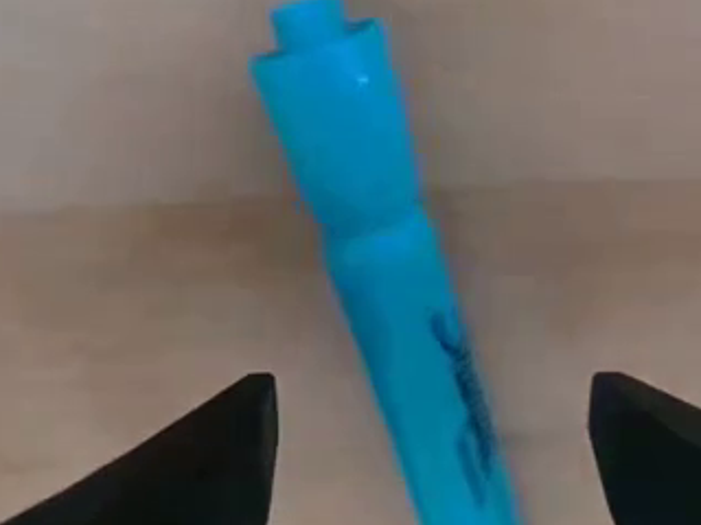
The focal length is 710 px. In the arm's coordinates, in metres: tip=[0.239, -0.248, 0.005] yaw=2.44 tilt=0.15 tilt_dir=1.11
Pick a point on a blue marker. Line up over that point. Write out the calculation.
Blue marker: at (401, 359)
Spot straight below the gripper: (442, 410)
Error right in the image ≈ -0.006 m
Error up in the image ≈ 0.010 m
Image right, in the arm's axes = (cos(yaw), sin(yaw)) = (cos(2.44), sin(2.44)) = (-0.764, 0.645)
Image up, in the arm's axes = (-sin(yaw), cos(yaw)) = (-0.645, -0.764)
Move = error right · image right + error up · image up = -0.006 · (-0.764, 0.645) + 0.010 · (-0.645, -0.764) = (-0.002, -0.012) m
Goal = tip + move = (0.239, -0.248) + (-0.002, -0.012) = (0.237, -0.260) m
Length of the move = √((-0.002)² + (-0.012)²) = 0.012 m
Lined up to begin with (within 0.02 m)? 0.012 < 0.02, so yes
